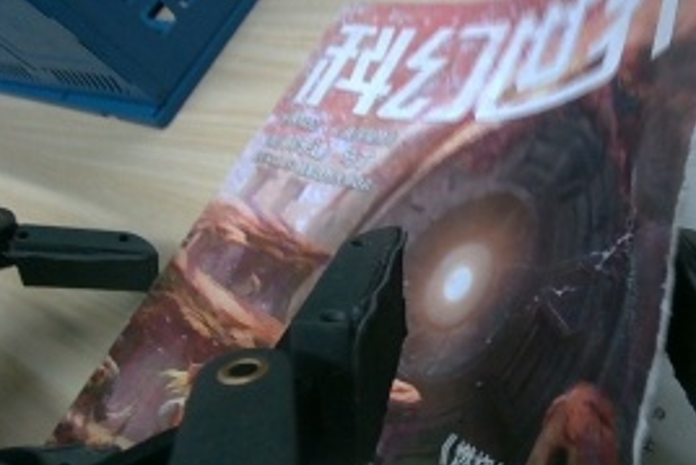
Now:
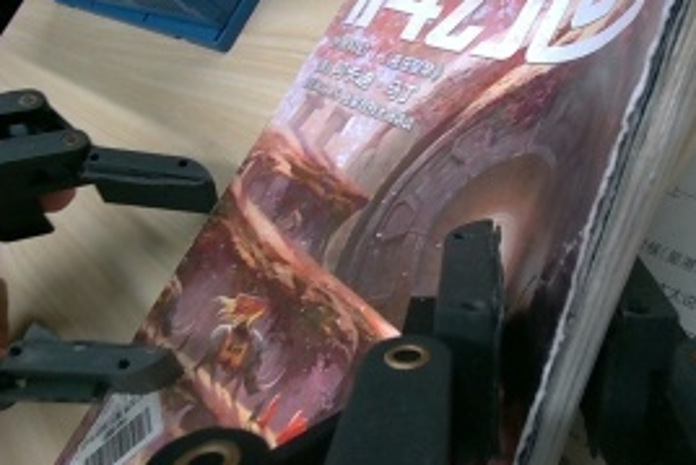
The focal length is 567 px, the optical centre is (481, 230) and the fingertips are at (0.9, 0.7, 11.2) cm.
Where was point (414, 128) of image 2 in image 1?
[372, 188]
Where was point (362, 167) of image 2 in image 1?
[322, 228]
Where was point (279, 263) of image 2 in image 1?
[237, 328]
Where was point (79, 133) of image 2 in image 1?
[2, 211]
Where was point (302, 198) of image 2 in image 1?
[260, 263]
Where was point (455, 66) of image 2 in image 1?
[409, 132]
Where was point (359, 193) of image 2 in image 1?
[321, 251]
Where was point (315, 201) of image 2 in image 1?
[274, 264]
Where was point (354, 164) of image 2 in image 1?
[314, 227]
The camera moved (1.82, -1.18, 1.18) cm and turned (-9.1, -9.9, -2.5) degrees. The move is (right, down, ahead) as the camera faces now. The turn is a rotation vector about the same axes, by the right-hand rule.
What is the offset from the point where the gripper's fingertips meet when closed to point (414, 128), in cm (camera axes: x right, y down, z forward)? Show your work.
In image 1: (372, 188)
Lens distortion: small
Corrected for the turn = (372, 188) rotated by (9.1, 9.9, 2.5) degrees = (474, 94)
Disparity in x = 474 - 414 = 60 px
Pixels from centre = 474 - 481 = -7 px
Depth = (focal length * move right - pixels from centre * move ahead) / disparity = (567 * 1.82 - (-7) * 1.18) / 60 = (1031.94 - (-8.26)) / 60 = 1040.2 / 60 = 17.3 cm
Right of the camera = (x - centre x) * depth / focal length = (414 - 481) * 17.3 / 567 = -2.0 cm
Down from the camera = (y - centre y) * depth / focal length = (128 - 230) * 17.3 / 567 = -3.1 cm
Offset = (right, down, depth) - fingertips = (-2.0, -3.1, 17.3) - (0.9, 0.7, 11.2) = (-2.9, -3.8, 6.1) cm
If I closed now, would that point be between the fingertips? no
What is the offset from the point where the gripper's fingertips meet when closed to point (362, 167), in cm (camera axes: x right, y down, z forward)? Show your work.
In image 1: (322, 228)
Lens distortion: small
Corrected for the turn = (322, 228) rotated by (9.1, 9.9, 2.5) degrees = (425, 134)
Disparity in x = 425 - 362 = 63 px
Pixels from centre = 425 - 481 = -56 px
Depth = (focal length * move right - pixels from centre * move ahead) / disparity = (567 * 1.82 - (-56) * 1.18) / 63 = (1031.94 - (-66.08)) / 63 = 1098.02 / 63 = 17.4 cm
Right of the camera = (x - centre x) * depth / focal length = (362 - 481) * 17.4 / 567 = -3.7 cm
Down from the camera = (y - centre y) * depth / focal length = (167 - 230) * 17.4 / 567 = -1.9 cm
Offset = (right, down, depth) - fingertips = (-3.7, -1.9, 17.4) - (0.9, 0.7, 11.2) = (-4.6, -2.6, 6.2) cm
If I closed now, would that point be between the fingertips? no
